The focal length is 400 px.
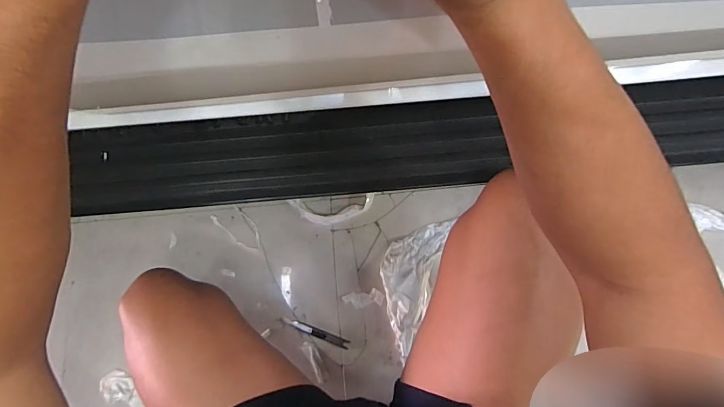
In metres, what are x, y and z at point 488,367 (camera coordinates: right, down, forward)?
(0.141, 0.184, 0.447)

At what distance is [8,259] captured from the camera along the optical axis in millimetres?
198

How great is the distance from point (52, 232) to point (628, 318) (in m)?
0.343

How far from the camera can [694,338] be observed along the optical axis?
0.757ft

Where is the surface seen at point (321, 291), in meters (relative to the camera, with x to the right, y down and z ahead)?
(-0.092, 0.198, 0.903)

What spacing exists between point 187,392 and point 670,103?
826mm

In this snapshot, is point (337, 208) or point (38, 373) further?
point (337, 208)

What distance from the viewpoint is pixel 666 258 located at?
0.248 meters

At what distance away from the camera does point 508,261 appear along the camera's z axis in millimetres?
443

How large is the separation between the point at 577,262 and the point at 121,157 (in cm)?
59.1

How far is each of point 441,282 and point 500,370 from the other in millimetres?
119

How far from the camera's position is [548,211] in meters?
0.267

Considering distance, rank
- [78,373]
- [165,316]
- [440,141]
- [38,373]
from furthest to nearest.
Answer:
[78,373] → [165,316] → [440,141] → [38,373]

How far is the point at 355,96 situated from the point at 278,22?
194 mm

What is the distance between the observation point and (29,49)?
0.493ft

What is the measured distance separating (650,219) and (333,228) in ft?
2.373

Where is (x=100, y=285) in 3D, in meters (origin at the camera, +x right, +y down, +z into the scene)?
(-0.604, 0.190, 0.923)

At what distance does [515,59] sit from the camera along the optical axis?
204 mm

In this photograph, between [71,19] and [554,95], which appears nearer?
[71,19]

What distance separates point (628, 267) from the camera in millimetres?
255

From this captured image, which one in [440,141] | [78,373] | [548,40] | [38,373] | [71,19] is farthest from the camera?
[78,373]

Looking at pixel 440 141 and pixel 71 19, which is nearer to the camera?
pixel 71 19

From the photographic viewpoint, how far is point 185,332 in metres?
0.592
